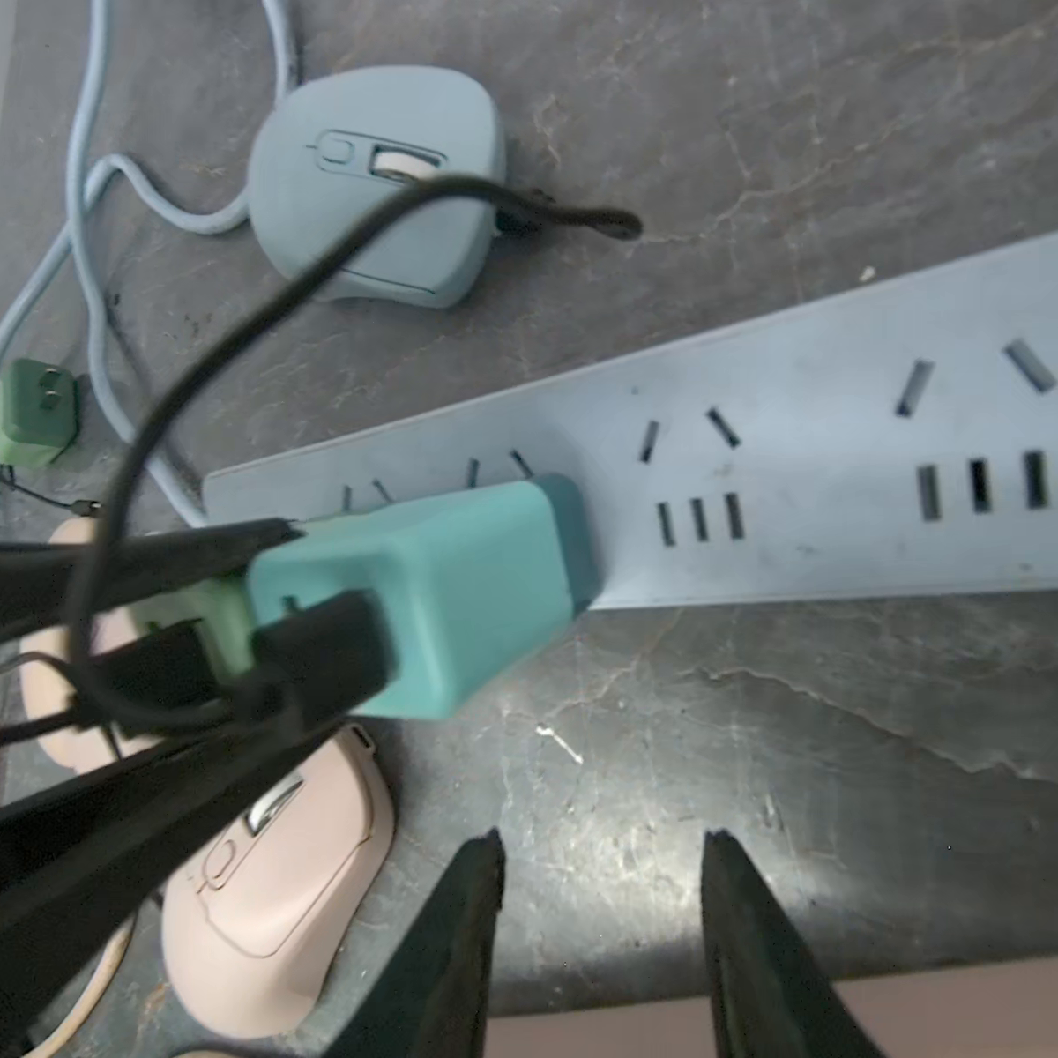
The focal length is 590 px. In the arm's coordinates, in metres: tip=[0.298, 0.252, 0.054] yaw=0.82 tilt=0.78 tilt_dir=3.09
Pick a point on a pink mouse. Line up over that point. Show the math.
Pink mouse: pixel (281, 879)
Spot straight below the gripper: (705, 790)
Offset right in the image ≈ -0.112 m
Offset up in the image ≈ -0.033 m
Image right, in the arm's axes = (cos(yaw), sin(yaw)) = (cos(0.82), sin(0.82)) = (0.682, 0.731)
Image up, in the arm's axes = (-sin(yaw), cos(yaw)) = (-0.731, 0.682)
Move = offset right · image right + offset up · image up = -0.112 · (0.682, 0.731) + (-0.033) · (-0.731, 0.682) = (-0.052, -0.104) m
Goal = tip + move = (0.298, 0.252) + (-0.052, -0.104) = (0.246, 0.148) m
Distance to move = √((-0.052)² + (-0.104)²) = 0.116 m
Lined up before the move (within 0.02 m)? 0.116 ≥ 0.02, so no
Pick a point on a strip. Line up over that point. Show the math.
Strip: pixel (960, 412)
Spot straight below the gripper: (705, 790)
Offset right in the image ≈ 0.052 m
Offset up in the image ≈ 0.063 m
Image right, in the arm's axes = (cos(yaw), sin(yaw)) = (cos(0.82), sin(0.82)) = (0.682, 0.731)
Image up, in the arm's axes = (-sin(yaw), cos(yaw)) = (-0.731, 0.682)
Move = offset right · image right + offset up · image up = 0.052 · (0.682, 0.731) + 0.063 · (-0.731, 0.682) = (-0.011, 0.081) m
Goal = tip + move = (0.298, 0.252) + (-0.011, 0.081) = (0.287, 0.333) m
Distance to move = √((-0.011)² + 0.081²) = 0.082 m
Lined up before the move (within 0.02 m)? 0.082 ≥ 0.02, so no
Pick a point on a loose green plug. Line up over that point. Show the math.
Loose green plug: pixel (35, 412)
Spot straight below the gripper: (705, 790)
Offset right in the image ≈ -0.363 m
Offset up in the image ≈ 0.126 m
Image right, in the arm's axes = (cos(yaw), sin(yaw)) = (cos(0.82), sin(0.82)) = (0.682, 0.731)
Image up, in the arm's axes = (-sin(yaw), cos(yaw)) = (-0.731, 0.682)
Move = offset right · image right + offset up · image up = -0.363 · (0.682, 0.731) + 0.126 · (-0.731, 0.682) = (-0.340, -0.179) m
Goal = tip + move = (0.298, 0.252) + (-0.340, -0.179) = (-0.042, 0.073) m
Distance to move = √((-0.340)² + (-0.179)²) = 0.384 m
Lined up before the move (within 0.02 m)? 0.384 ≥ 0.02, so no
